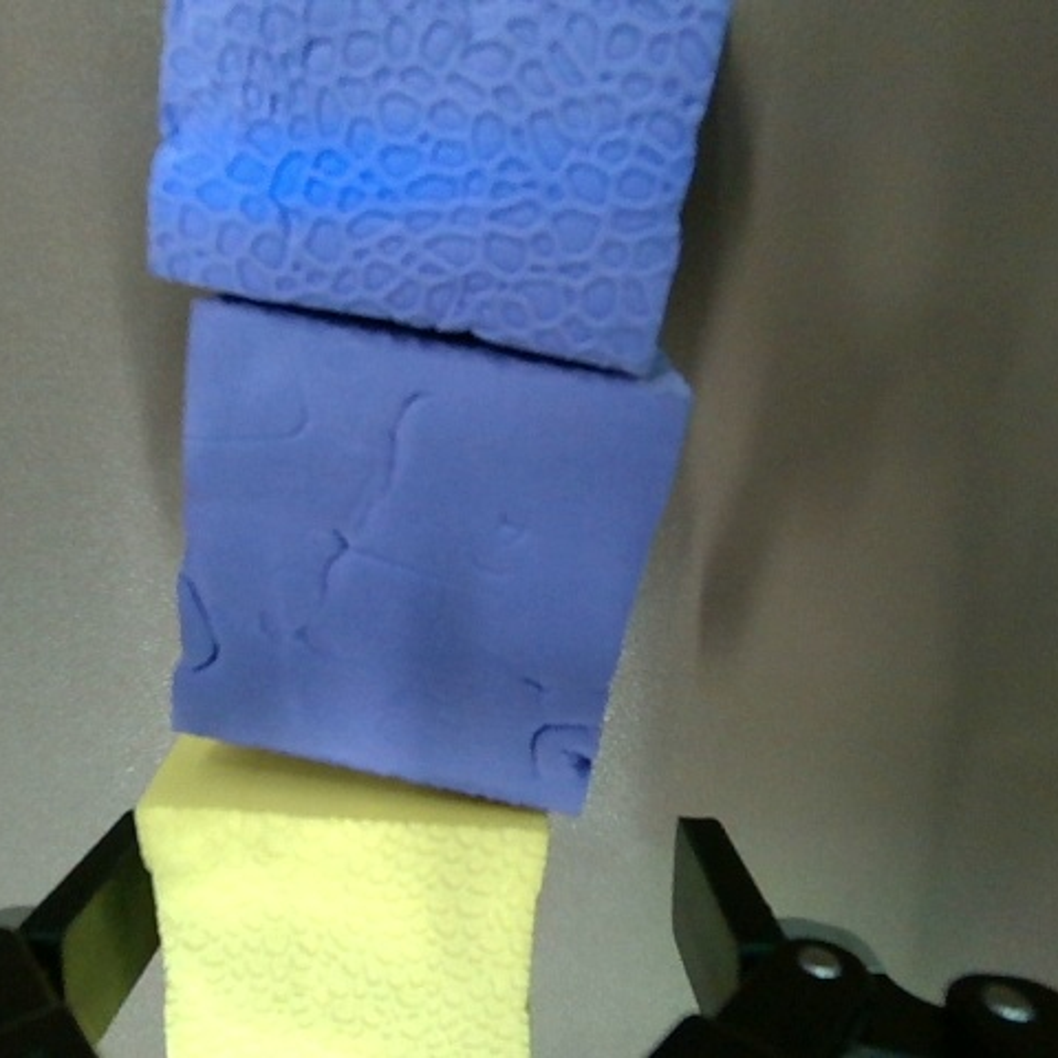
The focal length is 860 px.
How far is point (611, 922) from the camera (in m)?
0.208
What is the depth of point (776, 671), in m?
0.182
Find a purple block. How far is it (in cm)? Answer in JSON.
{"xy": [424, 512], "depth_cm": 10.6}
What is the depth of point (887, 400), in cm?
16.1
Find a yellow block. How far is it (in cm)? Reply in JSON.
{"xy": [347, 913], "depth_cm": 12.6}
